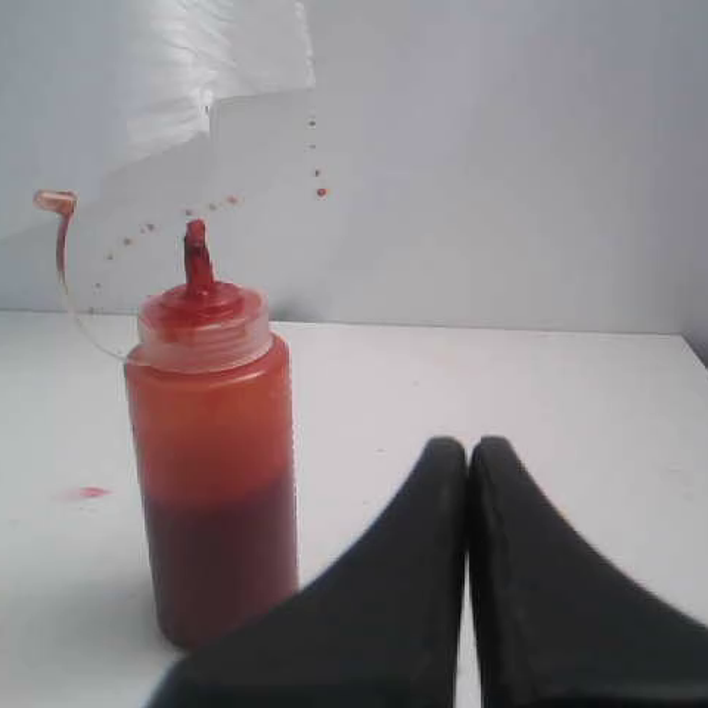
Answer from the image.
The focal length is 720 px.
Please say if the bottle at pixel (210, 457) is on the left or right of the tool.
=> Left
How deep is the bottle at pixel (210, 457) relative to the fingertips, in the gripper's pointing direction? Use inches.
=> 6.8 in
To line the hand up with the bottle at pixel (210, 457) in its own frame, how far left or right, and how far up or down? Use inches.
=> Left: 4.1 in and down: 3.5 in
